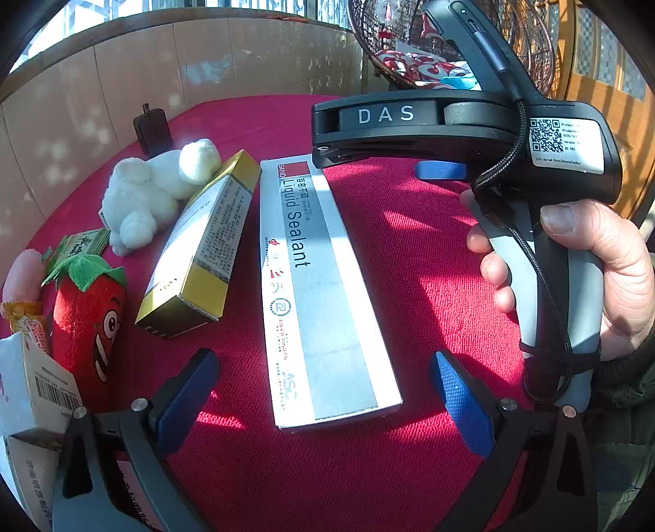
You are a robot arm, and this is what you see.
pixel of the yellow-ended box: (201,254)
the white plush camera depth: 4.8 inches
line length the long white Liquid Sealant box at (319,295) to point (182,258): 2.4 inches
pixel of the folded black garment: not in view
